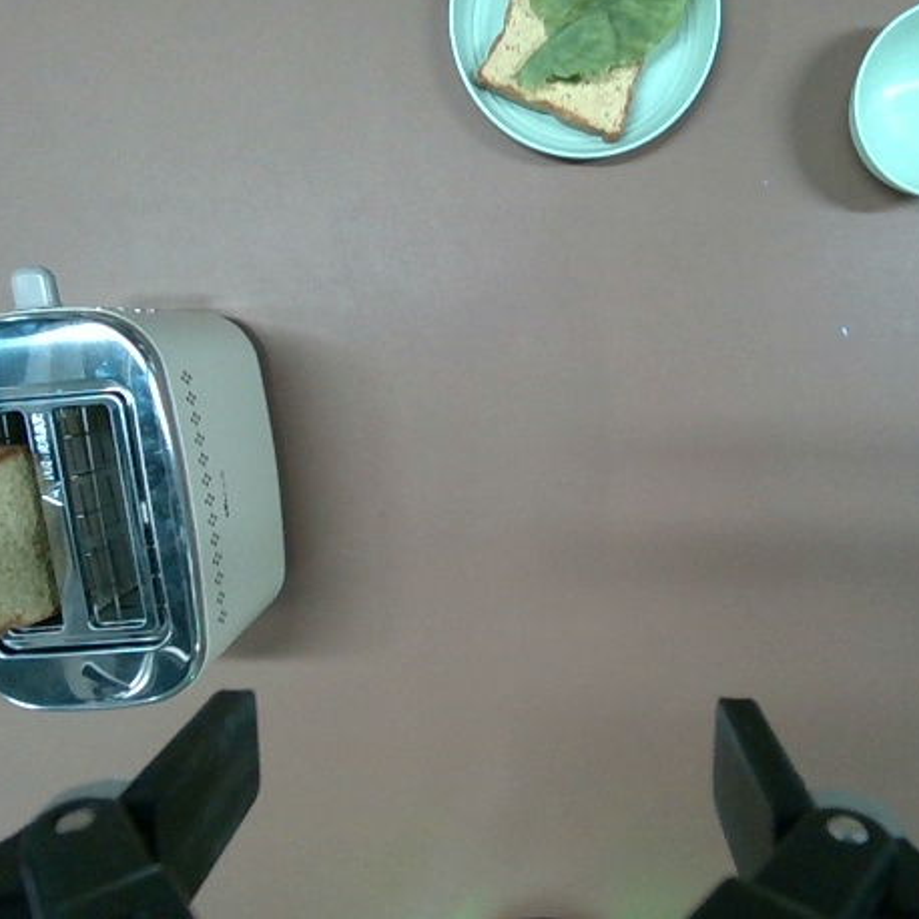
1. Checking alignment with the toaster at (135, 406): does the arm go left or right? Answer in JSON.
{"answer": "left"}
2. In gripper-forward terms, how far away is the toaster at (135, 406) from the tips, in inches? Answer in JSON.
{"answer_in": 11.7}
